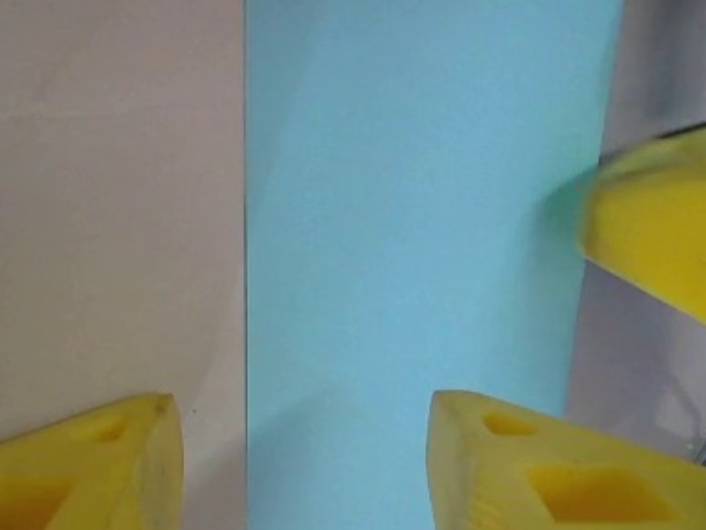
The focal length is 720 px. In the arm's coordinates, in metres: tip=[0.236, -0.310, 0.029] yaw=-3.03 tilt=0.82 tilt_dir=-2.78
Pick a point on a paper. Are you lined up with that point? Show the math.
Paper: pixel (437, 91)
Where the gripper would land, going straight down: (236, 388)
Offset right in the picture ≈ 0.044 m
Offset up in the picture ≈ 0.037 m
Picture right, in the arm's axes = (cos(yaw), sin(yaw)) = (cos(-3.03), sin(-3.03)) = (-0.994, -0.111)
Picture up, in the arm's axes = (-sin(yaw), cos(yaw)) = (0.111, -0.994)
Move = offset right · picture right + offset up · picture up = 0.044 · (-0.994, -0.111) + 0.037 · (0.111, -0.994) = (-0.040, -0.042) m
New position = tip + move = (0.236, -0.310) + (-0.040, -0.042) = (0.196, -0.352) m
Length of the move = √((-0.040)² + (-0.042)²) = 0.058 m
Lined up (within 0.02 m)? 0.058 ≥ 0.02, so no
